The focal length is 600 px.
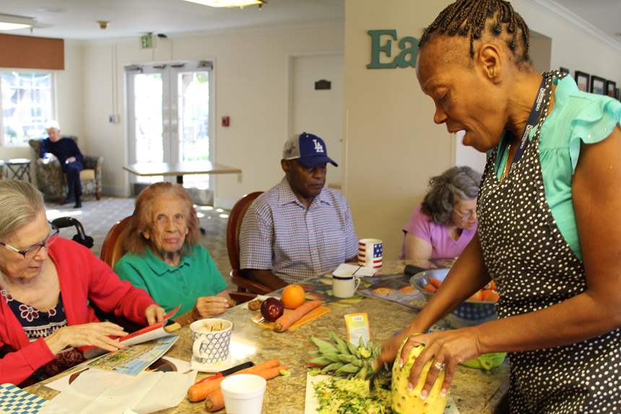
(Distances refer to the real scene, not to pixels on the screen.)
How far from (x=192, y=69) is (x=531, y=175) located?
8838mm

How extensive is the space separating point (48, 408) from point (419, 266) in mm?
1691

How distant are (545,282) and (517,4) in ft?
15.1

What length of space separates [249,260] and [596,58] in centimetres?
726

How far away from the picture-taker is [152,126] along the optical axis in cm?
1021

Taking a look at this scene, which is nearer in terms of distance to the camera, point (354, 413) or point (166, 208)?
point (354, 413)

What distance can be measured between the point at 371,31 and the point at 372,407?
11.0ft

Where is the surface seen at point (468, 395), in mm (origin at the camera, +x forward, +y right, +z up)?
(1357, 359, -427)

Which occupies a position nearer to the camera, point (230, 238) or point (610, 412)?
point (610, 412)

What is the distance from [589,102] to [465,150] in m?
3.25

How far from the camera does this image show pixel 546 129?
106cm

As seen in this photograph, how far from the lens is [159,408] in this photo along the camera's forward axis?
1.25 metres

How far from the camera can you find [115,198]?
35.0 ft

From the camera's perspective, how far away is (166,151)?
32.8ft

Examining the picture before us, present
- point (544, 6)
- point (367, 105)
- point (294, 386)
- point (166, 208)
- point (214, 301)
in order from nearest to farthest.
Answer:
point (294, 386)
point (214, 301)
point (166, 208)
point (367, 105)
point (544, 6)

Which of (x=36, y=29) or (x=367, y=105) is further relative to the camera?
(x=36, y=29)

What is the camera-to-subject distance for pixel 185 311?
7.66ft

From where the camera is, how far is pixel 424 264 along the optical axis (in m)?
2.72

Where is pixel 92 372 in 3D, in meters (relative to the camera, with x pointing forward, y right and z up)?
(1.45, -0.53, -0.40)

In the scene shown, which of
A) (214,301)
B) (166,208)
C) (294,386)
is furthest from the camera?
(166,208)

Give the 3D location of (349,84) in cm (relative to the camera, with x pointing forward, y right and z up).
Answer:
(428, 28, 87)

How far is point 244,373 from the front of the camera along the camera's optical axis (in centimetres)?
129

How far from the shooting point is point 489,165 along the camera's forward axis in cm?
127
